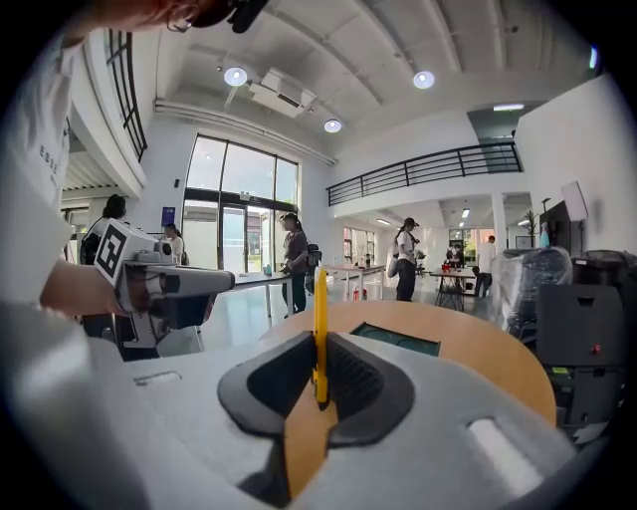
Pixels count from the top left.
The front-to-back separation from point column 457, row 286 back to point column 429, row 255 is 2.89 m.
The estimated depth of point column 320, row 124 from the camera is 4.27 m.
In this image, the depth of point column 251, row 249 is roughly 4.10 m.
